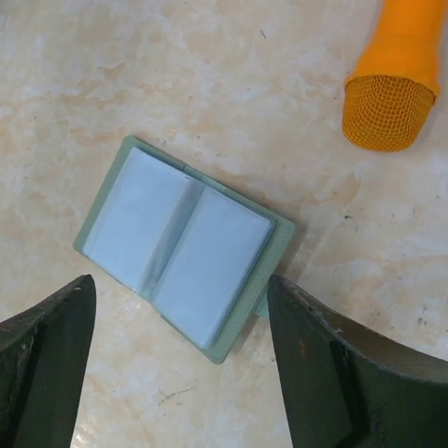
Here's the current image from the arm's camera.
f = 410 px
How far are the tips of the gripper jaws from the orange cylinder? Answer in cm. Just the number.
15.4
